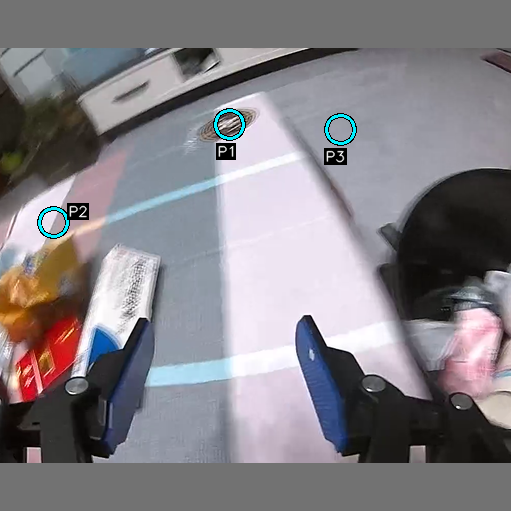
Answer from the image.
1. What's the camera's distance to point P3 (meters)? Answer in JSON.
{"answer_m": 1.088}
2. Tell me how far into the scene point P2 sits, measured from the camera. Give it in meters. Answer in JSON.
{"answer_m": 0.422}
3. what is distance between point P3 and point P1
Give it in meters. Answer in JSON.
{"answer_m": 0.804}
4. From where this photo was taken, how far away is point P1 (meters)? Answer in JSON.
{"answer_m": 0.424}
